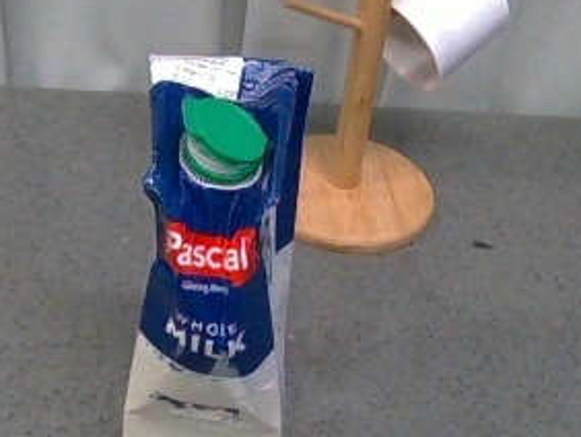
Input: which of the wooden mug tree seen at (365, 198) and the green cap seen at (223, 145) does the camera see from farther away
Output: The wooden mug tree, it's more distant.
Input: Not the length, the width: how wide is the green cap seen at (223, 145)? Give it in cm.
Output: 3.1 cm
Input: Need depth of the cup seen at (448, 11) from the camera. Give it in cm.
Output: Looks like 51.3 cm.
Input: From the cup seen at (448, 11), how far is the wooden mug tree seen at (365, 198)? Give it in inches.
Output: Estimated: 5.7 in.
